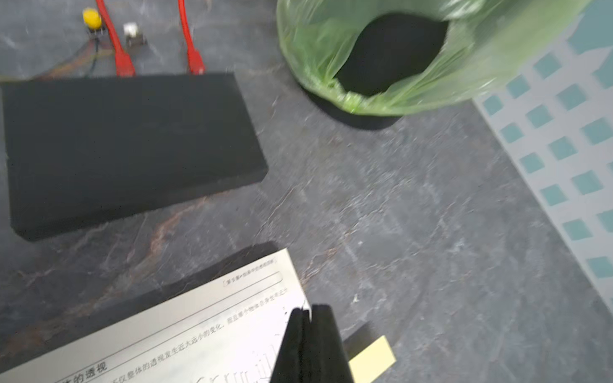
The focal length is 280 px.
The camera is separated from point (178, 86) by 9 in.
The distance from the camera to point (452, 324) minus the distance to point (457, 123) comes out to -6 in.
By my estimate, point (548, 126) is 18 in from the camera.
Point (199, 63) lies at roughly 10 in from the camera.
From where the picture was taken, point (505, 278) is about 13 in away.
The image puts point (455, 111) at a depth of 17 in.
